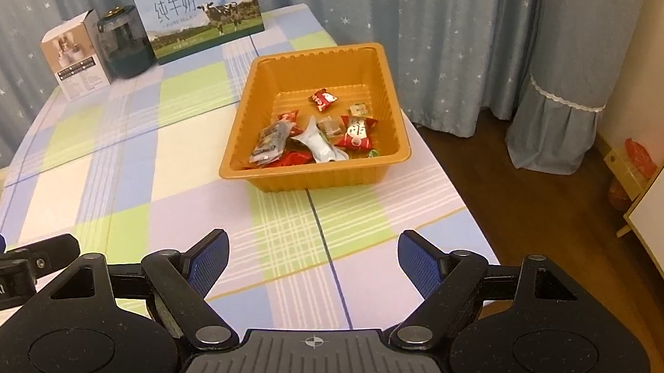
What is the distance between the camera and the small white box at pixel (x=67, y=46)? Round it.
64cm
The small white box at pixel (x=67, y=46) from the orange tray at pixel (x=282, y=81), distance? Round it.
55cm
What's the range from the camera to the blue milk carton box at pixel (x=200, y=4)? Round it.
70cm
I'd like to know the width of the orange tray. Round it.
21cm
